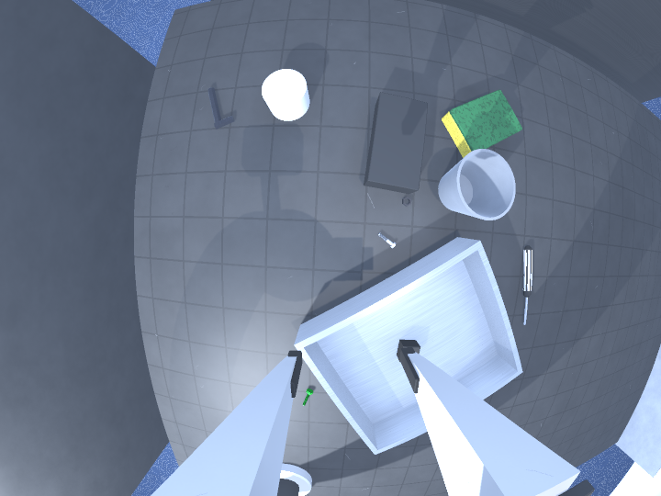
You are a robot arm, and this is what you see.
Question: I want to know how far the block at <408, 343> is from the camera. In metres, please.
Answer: 0.315 m.

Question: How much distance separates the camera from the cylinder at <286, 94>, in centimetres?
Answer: Looks like 26.1 cm.

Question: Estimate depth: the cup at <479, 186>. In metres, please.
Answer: The camera is 0.293 m from the cup at <479, 186>.

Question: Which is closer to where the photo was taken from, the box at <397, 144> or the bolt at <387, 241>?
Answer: The box, it seems.

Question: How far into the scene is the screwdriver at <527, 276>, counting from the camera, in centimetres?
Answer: Somewhere near 31.2 cm.

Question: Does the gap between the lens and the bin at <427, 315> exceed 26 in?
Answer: no

